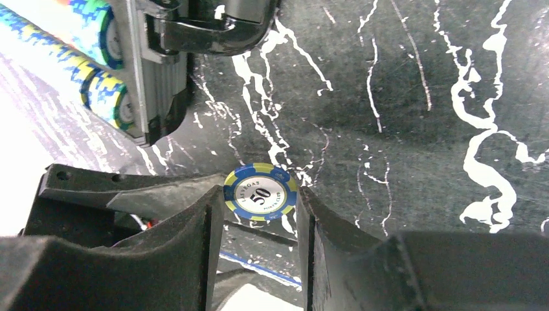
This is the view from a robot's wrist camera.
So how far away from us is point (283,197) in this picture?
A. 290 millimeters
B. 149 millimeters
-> B. 149 millimeters
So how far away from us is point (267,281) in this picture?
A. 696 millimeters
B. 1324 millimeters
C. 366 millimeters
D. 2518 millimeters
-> C. 366 millimeters
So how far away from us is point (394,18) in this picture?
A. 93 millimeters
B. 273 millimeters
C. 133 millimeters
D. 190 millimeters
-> C. 133 millimeters
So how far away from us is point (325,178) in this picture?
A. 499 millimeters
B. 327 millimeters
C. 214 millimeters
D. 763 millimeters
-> C. 214 millimeters
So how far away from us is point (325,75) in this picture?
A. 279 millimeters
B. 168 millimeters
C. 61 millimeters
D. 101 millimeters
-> B. 168 millimeters
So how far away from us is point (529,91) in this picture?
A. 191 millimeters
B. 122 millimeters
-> B. 122 millimeters
